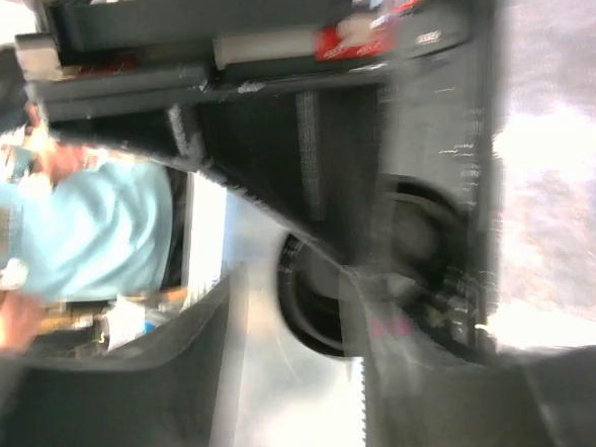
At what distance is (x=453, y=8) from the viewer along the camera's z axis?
409mm

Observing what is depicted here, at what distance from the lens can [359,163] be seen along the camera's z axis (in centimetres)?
13.5

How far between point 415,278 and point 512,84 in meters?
0.211

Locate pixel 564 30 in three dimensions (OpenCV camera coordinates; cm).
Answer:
(22.7, -16.5, 33.4)

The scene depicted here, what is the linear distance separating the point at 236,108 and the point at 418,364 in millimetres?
90

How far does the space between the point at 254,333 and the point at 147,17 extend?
0.593 meters

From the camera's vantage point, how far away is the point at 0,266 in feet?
2.734

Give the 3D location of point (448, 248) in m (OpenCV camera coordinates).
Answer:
(0.153, 0.025, 0.400)

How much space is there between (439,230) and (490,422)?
0.390m

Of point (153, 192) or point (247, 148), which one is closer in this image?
point (247, 148)

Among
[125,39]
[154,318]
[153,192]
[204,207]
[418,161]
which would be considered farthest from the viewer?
[153,192]

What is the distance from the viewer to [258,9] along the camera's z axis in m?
0.101

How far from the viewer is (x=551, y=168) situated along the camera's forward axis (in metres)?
0.335

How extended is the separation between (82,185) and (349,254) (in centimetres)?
94.5

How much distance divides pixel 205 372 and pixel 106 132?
0.242 ft

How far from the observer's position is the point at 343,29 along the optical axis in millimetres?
107

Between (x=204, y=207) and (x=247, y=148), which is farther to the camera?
(x=204, y=207)

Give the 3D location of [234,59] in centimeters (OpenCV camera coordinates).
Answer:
(-1.7, -4.5, 10.8)

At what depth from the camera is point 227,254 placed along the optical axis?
72.1 cm

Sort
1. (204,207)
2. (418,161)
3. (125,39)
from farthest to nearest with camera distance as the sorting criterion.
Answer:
(204,207)
(418,161)
(125,39)

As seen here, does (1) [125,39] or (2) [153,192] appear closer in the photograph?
(1) [125,39]

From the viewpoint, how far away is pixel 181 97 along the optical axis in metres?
0.108

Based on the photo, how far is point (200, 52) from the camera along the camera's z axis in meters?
0.106
